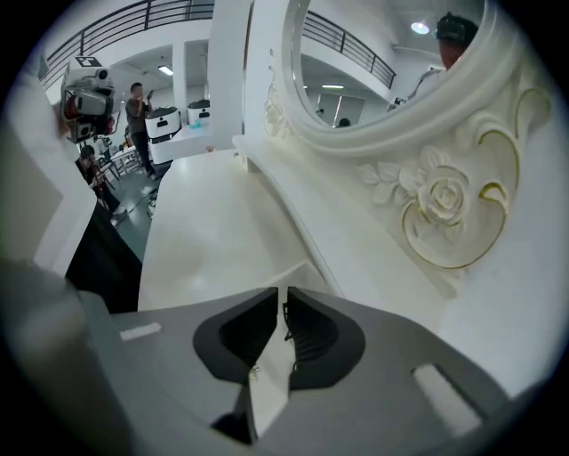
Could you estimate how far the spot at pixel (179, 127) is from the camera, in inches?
59.4 in
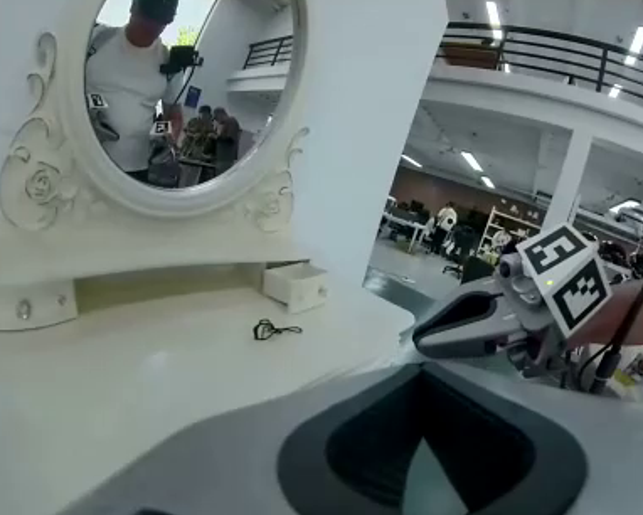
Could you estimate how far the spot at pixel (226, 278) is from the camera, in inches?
27.9 in
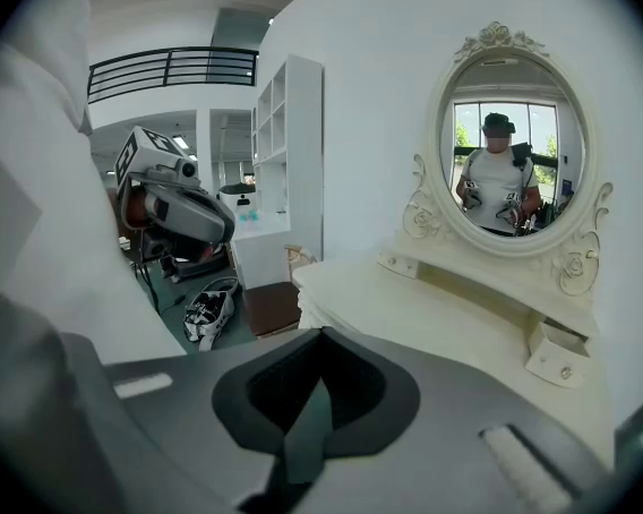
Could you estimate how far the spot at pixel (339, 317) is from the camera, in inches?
16.4 in
